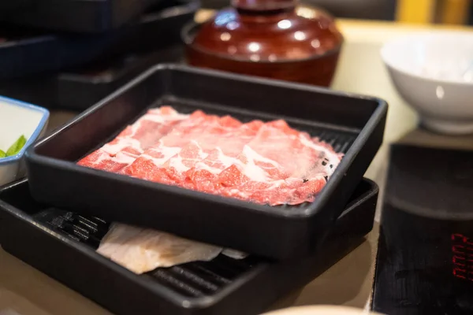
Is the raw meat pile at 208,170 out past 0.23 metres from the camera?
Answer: yep
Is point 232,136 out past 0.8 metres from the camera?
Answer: nope
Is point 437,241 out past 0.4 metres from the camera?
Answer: yep
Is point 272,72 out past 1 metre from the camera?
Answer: nope
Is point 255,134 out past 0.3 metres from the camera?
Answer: yep
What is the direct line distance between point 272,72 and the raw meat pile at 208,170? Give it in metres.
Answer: approx. 0.178 metres
